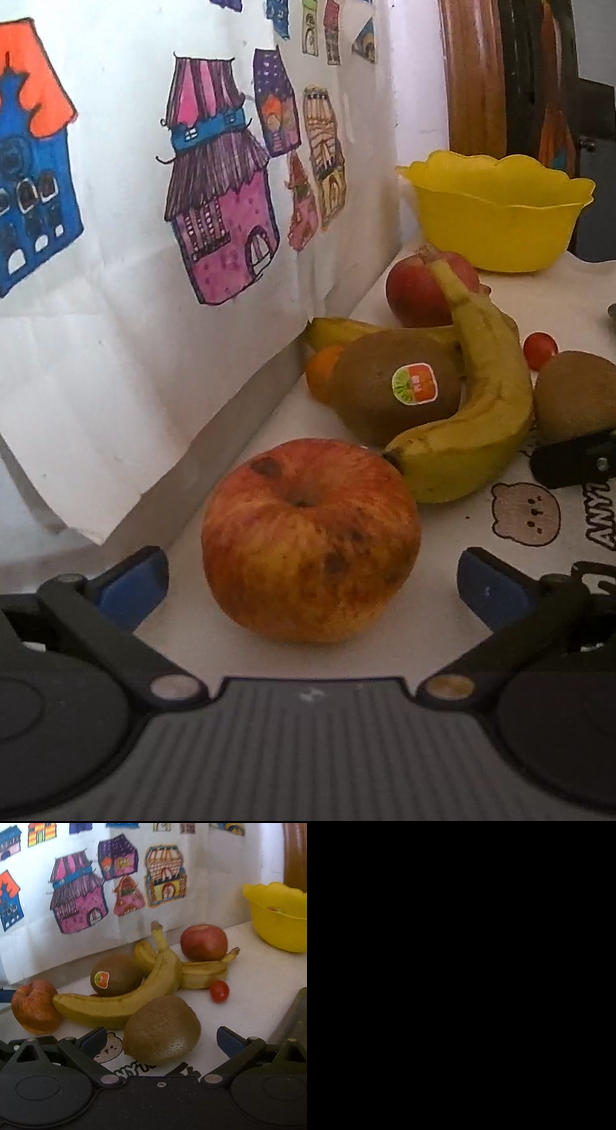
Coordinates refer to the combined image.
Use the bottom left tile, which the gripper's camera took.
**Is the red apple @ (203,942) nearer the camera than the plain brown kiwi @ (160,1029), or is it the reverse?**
the plain brown kiwi

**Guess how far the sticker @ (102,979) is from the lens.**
around 193 mm

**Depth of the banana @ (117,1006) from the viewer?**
around 167 mm

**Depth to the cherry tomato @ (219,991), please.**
around 192 mm

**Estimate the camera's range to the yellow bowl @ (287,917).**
around 213 mm

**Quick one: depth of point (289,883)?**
around 301 mm

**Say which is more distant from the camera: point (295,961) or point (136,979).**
point (295,961)

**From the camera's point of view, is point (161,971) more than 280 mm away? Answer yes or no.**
no

